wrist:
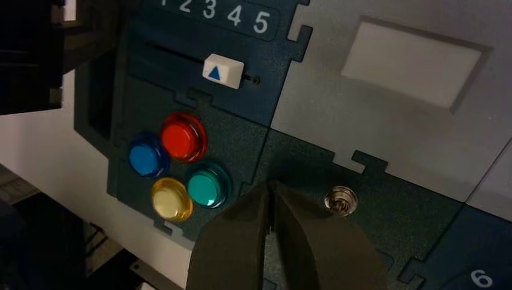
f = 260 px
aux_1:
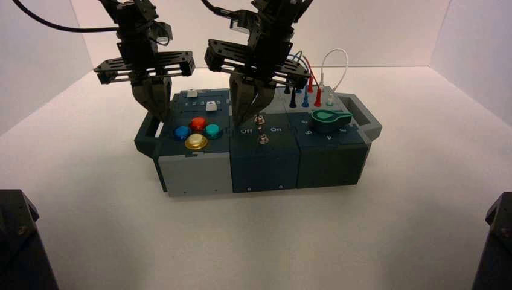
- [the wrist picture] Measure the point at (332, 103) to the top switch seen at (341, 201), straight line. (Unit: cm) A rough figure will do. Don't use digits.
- five centimetres
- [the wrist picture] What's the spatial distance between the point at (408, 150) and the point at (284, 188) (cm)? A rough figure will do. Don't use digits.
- six centimetres
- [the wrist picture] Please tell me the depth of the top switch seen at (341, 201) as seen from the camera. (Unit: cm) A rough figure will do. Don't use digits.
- fourteen centimetres
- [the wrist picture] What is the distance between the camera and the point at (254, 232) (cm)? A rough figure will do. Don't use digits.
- eight centimetres
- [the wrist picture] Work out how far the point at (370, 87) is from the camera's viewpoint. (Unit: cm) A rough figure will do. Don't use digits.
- twelve centimetres
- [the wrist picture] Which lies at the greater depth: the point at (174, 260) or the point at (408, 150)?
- the point at (174, 260)
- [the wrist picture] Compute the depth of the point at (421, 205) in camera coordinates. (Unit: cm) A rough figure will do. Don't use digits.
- twelve centimetres
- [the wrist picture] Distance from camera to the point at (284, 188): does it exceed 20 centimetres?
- no
